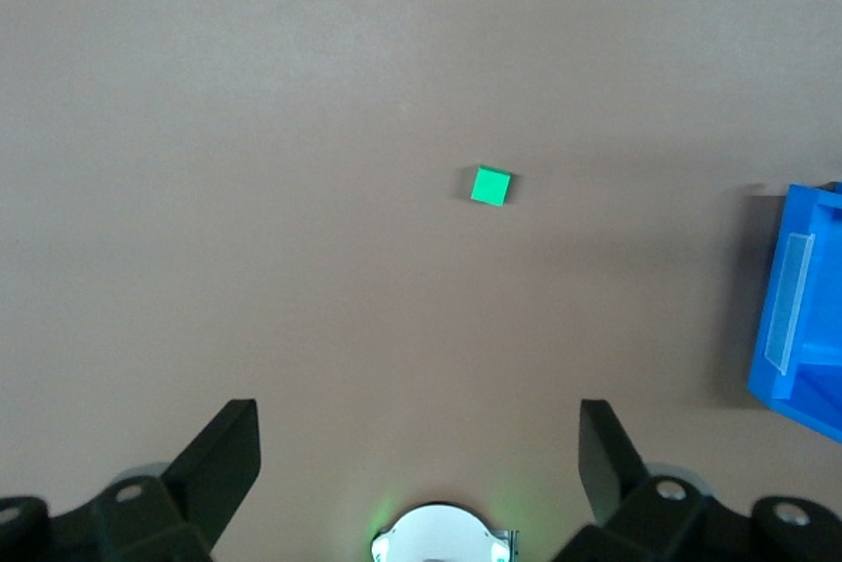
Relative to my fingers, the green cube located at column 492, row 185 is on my right.
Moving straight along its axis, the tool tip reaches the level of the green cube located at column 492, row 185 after 0.423 m.
